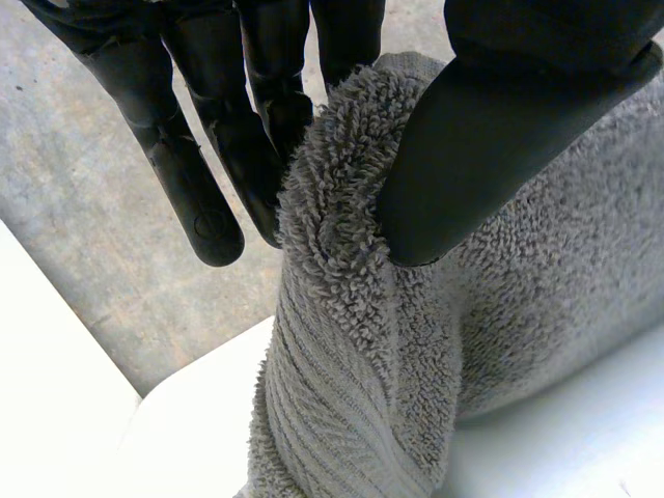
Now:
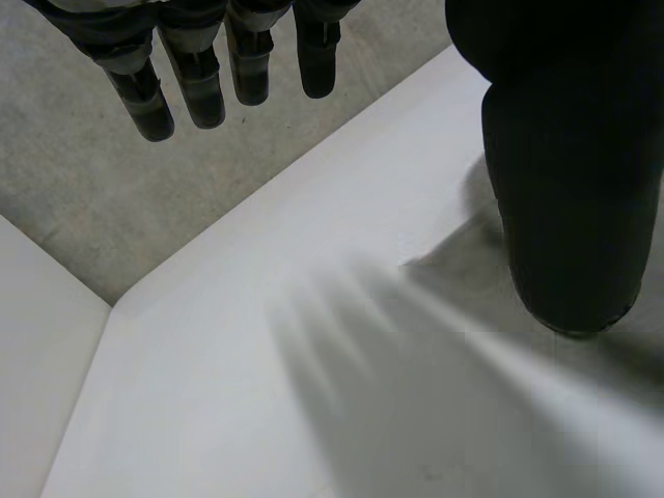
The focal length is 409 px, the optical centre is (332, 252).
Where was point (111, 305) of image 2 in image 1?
[142, 396]
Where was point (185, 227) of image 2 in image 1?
[226, 326]
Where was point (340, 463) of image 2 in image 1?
out of view
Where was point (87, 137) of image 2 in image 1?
[154, 235]
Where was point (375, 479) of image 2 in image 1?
out of view
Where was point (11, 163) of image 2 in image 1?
[84, 252]
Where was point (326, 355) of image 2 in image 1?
out of view
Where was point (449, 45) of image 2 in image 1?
hidden
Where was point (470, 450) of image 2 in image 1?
out of view
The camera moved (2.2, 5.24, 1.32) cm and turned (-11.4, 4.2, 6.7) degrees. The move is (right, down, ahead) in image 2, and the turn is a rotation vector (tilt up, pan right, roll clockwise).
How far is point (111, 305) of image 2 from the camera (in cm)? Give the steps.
Match in image 1: (142, 396)
Lens distortion: small
With the camera's turn undone = (142, 396) rotated by (11.4, -4.2, -6.7) degrees = (129, 335)
Shift in y = 335 - 305 = 30 px
Pixels from centre = 335 - 252 = 83 px
Depth = (focal length × move down - pixels from centre × move ahead) / shift = (409 × 5.24 - 83 × 1.32) / 30 = (2143.16 - 109.56) / 30 = 2033.6 / 30 = 67.8 cm
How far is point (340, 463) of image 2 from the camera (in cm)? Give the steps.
Match in image 1: out of view, so can't triangulate
Depth ≈ 17.9 cm
